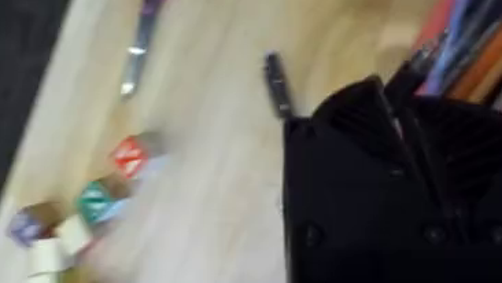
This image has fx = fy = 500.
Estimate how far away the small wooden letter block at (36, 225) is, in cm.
47.1
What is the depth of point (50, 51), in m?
1.635
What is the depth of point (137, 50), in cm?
48.6
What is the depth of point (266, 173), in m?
0.439
